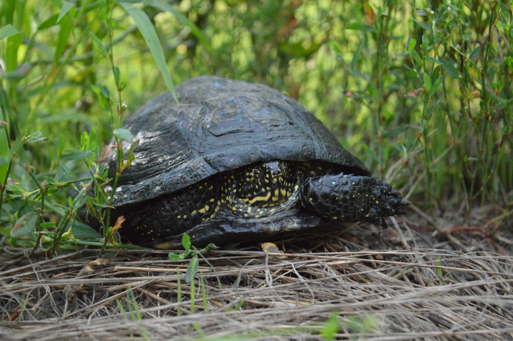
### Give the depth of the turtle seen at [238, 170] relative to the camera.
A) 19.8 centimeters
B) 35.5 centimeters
A)

